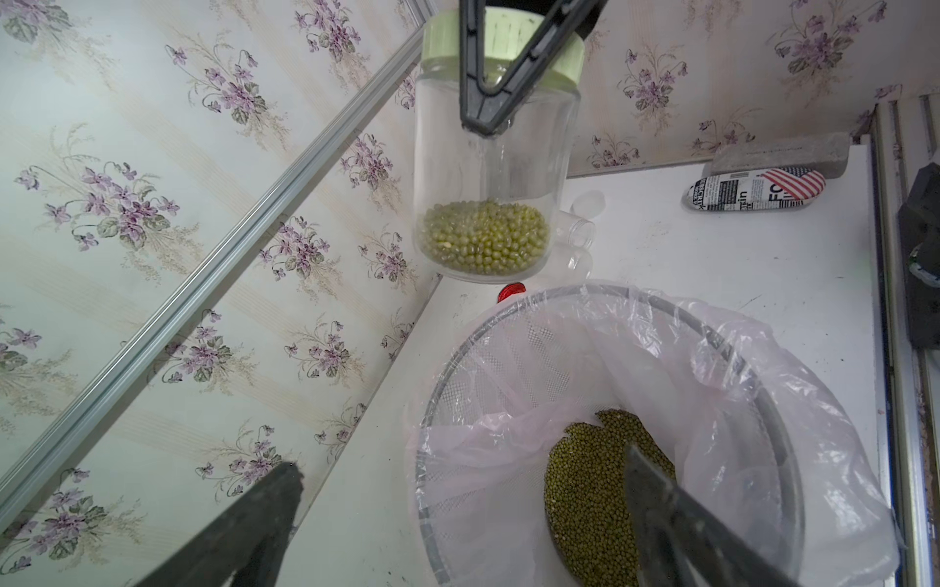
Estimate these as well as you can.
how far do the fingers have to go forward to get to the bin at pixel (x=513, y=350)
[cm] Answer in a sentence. In the pointing direction, the distance still to close between the jaws and the bin at pixel (x=513, y=350) is 19.8 centimetres.
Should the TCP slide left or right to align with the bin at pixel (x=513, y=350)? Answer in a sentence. The bin at pixel (x=513, y=350) is positioned to the gripper's right.
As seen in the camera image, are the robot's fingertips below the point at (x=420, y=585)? No.
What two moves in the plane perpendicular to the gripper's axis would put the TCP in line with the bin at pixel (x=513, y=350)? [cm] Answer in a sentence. Aligning the claw with the bin at pixel (x=513, y=350) in gripper coordinates takes 4.8 centimetres right and 10.5 centimetres down.
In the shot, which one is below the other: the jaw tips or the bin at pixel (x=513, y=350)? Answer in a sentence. In the shot, the jaw tips are below the bin at pixel (x=513, y=350).
